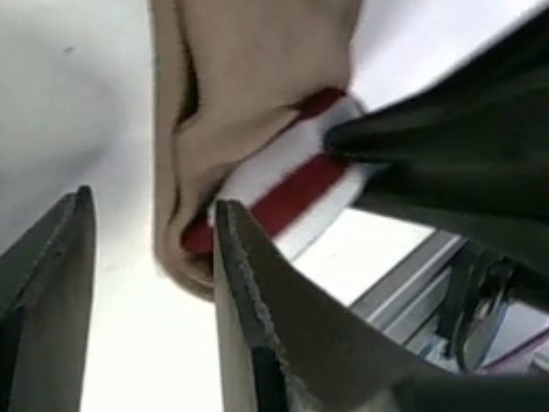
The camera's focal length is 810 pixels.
Question: Which object has the greater depth, the surface at (458, 170) or the surface at (83, 135)?
Answer: the surface at (458, 170)

Question: Estimate how far from the lens the surface at (531, 226) is. A rough figure will do.
Answer: 0.18 metres

Question: Between the surface at (212, 15) and the surface at (185, 334), which is nearer the lens?
Answer: the surface at (212, 15)

Question: Can you measure the surface at (284, 19) to the surface at (458, 170)? A rough figure will do.
Answer: 0.06 metres

Question: How far does the surface at (83, 135) sit from the surface at (212, 15)? A rough figure will do.
Answer: 0.04 metres

Question: How much distance separates the camera from the surface at (284, 19)? A rough figure will do.
Answer: 0.20 metres

Question: How far into the scene is the surface at (359, 352), counting from the camera? A rough figure will do.
Answer: 0.08 metres

Question: I'm wondering how far the surface at (359, 352) is from the surface at (185, 334). A rough figure will do.
Answer: 0.15 metres

